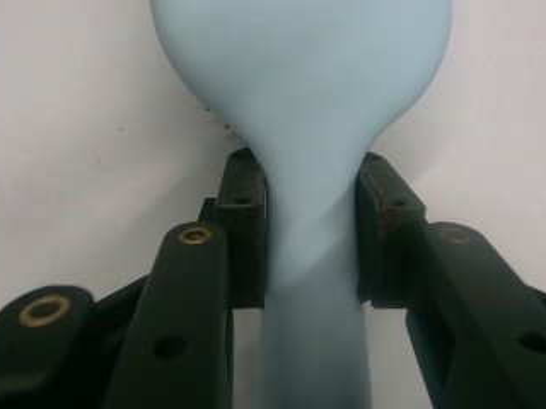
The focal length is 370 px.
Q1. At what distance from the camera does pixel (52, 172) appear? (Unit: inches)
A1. 4.7 in

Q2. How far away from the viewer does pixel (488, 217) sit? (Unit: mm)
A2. 122 mm

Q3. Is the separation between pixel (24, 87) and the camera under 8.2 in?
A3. Yes

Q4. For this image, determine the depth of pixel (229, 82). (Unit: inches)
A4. 3.0 in

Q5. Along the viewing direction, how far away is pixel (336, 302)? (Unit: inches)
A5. 3.3 in

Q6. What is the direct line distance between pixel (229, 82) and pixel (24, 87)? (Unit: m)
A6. 0.087 m

